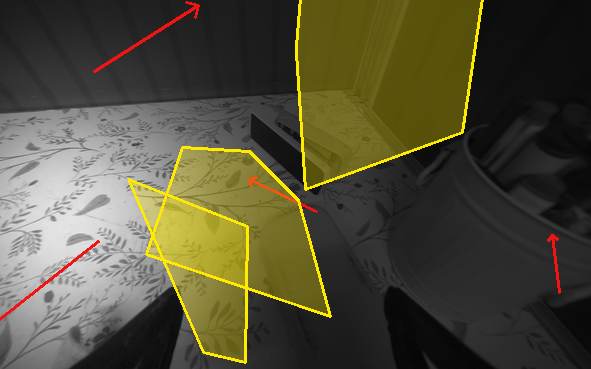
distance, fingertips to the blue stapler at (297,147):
174 millimeters.
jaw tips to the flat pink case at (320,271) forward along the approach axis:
52 millimeters.
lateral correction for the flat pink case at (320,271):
Right.
